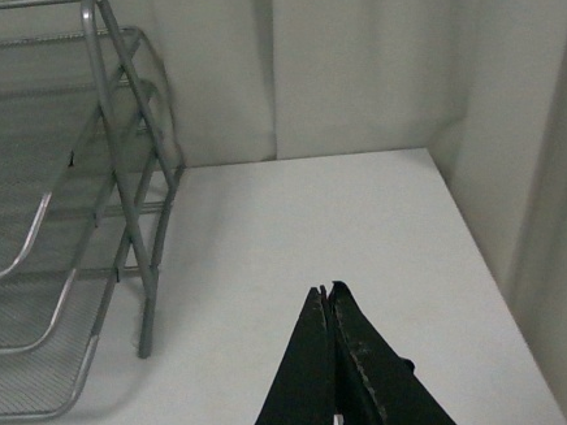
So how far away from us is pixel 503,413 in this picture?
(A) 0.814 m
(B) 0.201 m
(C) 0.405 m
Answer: C
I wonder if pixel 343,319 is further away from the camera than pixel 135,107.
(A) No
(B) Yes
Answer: A
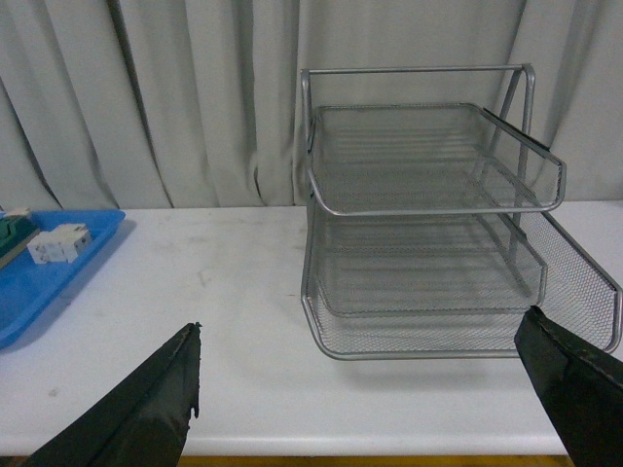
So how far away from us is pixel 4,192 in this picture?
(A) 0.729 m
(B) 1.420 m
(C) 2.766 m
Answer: A
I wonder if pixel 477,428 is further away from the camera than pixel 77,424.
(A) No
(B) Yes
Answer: B
